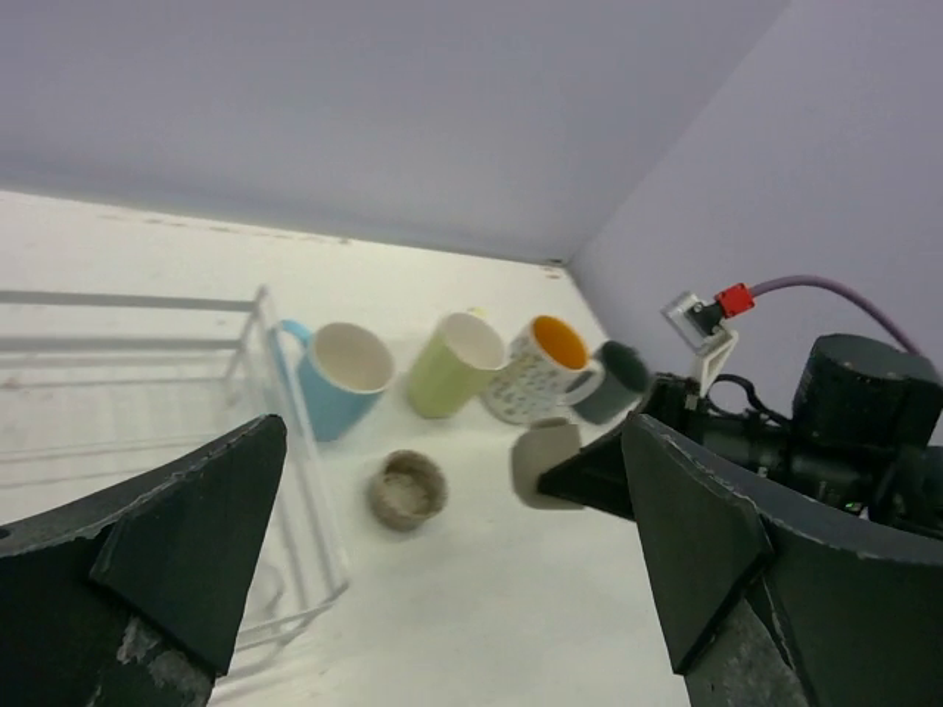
forward distance from the jaw tips along the gripper's pointing direction to the light blue cup	11.1 inches
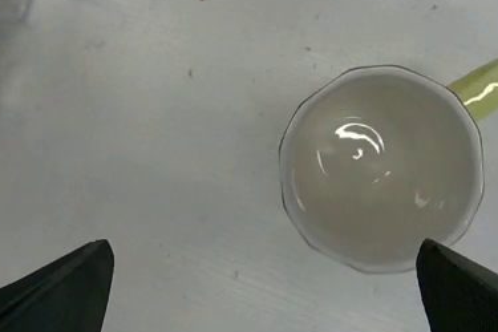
forward distance from the jaw tips along the gripper's pointing direction to the mug near [380, 150]	5.2 inches
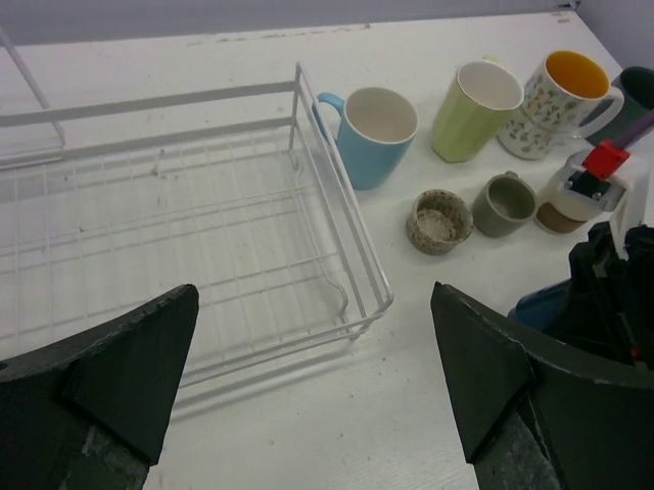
forward distance from the jaw tips along the gripper's pointing direction to the rack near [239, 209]	10.2 inches
